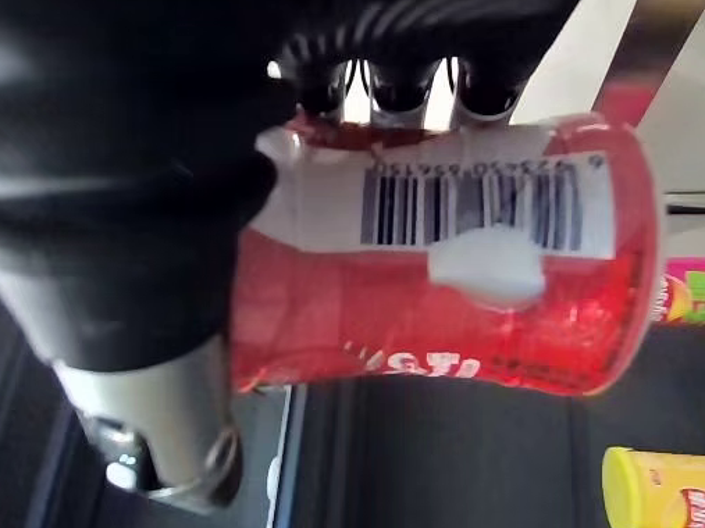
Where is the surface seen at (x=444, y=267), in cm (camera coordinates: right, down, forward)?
(1.8, 0.1, 8.7)

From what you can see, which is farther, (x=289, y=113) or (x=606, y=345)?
(x=606, y=345)

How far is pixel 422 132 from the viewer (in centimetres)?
10.0

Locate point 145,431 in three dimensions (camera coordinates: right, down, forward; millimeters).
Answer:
(-34, 28, 67)

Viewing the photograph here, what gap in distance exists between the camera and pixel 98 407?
6.3 centimetres

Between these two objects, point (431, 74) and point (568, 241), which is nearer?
point (568, 241)

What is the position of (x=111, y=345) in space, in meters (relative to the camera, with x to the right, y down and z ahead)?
(-0.035, 0.012, 0.058)

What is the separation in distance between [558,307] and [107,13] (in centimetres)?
8.6

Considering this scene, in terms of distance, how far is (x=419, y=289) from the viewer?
0.286 ft

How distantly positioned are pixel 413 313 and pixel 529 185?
0.113 feet

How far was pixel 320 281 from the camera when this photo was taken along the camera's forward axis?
8.6 cm

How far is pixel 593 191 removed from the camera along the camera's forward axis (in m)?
0.086

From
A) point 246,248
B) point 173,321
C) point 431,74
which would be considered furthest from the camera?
point 431,74

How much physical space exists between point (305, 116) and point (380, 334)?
57mm

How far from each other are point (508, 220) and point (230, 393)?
6.5 cm

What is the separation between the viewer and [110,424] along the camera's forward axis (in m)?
0.065

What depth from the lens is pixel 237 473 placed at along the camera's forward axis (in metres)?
0.086

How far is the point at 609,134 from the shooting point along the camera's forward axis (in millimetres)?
90

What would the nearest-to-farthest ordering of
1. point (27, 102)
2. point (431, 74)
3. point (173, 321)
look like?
point (27, 102) < point (173, 321) < point (431, 74)

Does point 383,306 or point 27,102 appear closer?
point 27,102

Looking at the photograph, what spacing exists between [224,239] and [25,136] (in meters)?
0.026

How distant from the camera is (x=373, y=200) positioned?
0.291 ft

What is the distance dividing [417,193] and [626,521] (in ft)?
1.009
